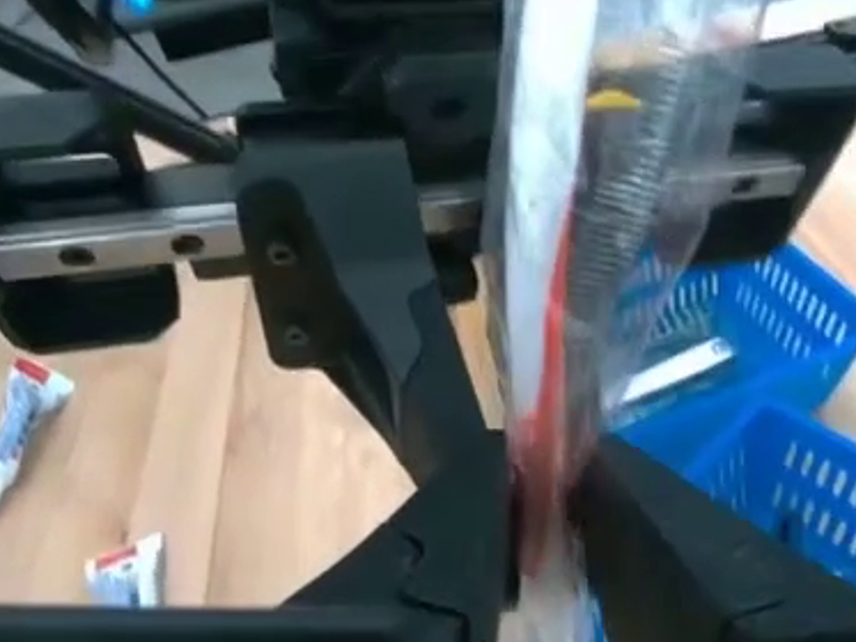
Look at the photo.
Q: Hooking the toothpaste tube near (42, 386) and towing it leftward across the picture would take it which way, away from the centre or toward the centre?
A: away from the centre
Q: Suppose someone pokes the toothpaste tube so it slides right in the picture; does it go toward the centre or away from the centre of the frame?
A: toward the centre
